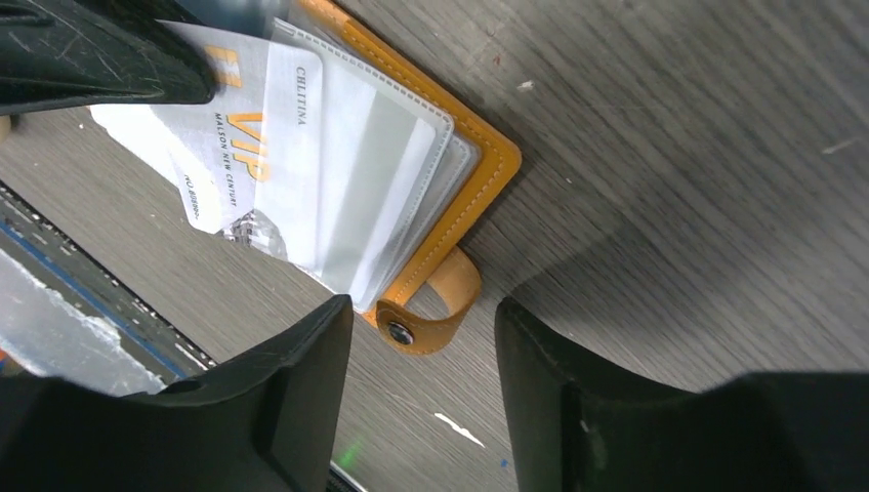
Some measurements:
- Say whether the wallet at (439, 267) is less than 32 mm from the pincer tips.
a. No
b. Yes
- b
